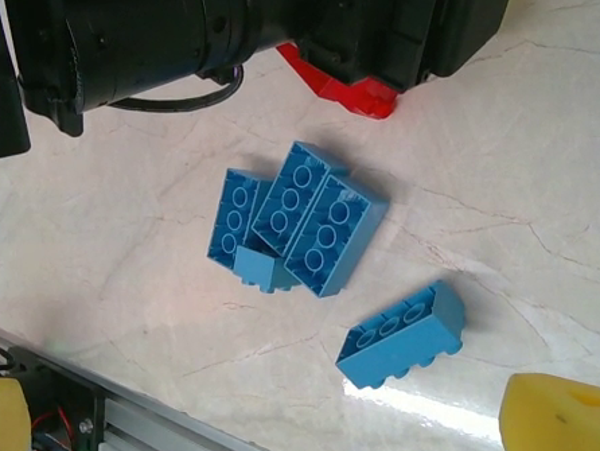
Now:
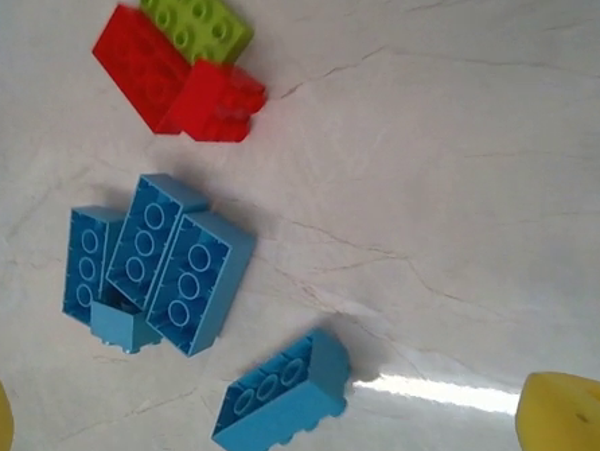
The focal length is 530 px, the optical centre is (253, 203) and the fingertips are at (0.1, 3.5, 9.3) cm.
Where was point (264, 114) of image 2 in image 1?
[409, 95]
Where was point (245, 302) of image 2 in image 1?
[372, 258]
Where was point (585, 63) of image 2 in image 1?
out of view
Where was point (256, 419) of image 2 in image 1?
[378, 348]
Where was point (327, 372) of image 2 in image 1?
[447, 314]
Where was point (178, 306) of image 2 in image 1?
[314, 253]
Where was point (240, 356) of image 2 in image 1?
[361, 306]
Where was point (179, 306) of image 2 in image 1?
[315, 253]
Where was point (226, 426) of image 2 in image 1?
[349, 355]
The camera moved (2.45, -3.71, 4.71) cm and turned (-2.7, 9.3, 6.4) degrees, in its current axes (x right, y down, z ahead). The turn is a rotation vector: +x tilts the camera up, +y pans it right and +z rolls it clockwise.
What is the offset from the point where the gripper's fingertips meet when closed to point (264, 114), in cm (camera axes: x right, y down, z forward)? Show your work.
Match in image 1: (409, 95)
Lens distortion: small
Corrected for the turn = (409, 95) rotated by (2.7, -9.3, -6.4) degrees = (306, 61)
Disparity in y = 61 - 114 = -53 px
Pixels from centre = 61 - 203 = -142 px
Depth = (focal length * move down - pixels from centre * move ahead) / disparity = (530 * (-3.71) - (-142) * 4.71) / (-53) = (-1966.3 - (-668.82)) / (-53) = -1297.48 / (-53) = 24.5 cm
Right of the camera = (x - centre x) * depth / focal length = (264 - 253) * 24.5 / 530 = 0.5 cm
Down from the camera = (y - centre y) * depth / focal length = (114 - 203) * 24.5 / 530 = -4.1 cm
Offset = (right, down, depth) - fingertips = (0.5, -4.1, 24.5) - (0.1, 3.5, 9.3) = (0.4, -7.6, 15.2) cm
Is that point where the fingertips would close? no
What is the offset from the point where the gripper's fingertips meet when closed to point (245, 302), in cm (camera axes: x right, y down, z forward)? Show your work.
Match in image 1: (372, 258)
Lens distortion: small
Corrected for the turn = (372, 258) rotated by (2.7, -9.3, -6.4) degrees = (288, 223)
Disparity in y = 223 - 302 = -79 px
Pixels from centre = 223 - 203 = 20 px
Depth = (focal length * move down - pixels from centre * move ahead) / disparity = (530 * (-3.71) - 20 * 4.71) / (-79) = (-1966.3 - 94.2) / (-79) = -2060.5 / (-79) = 26.1 cm
Right of the camera = (x - centre x) * depth / focal length = (245 - 253) * 26.1 / 530 = -0.4 cm
Down from the camera = (y - centre y) * depth / focal length = (302 - 203) * 26.1 / 530 = 4.9 cm
Offset = (right, down, depth) - fingertips = (-0.4, 4.9, 26.1) - (0.1, 3.5, 9.3) = (-0.5, 1.4, 16.8) cm
Is that point where the fingertips would close? no
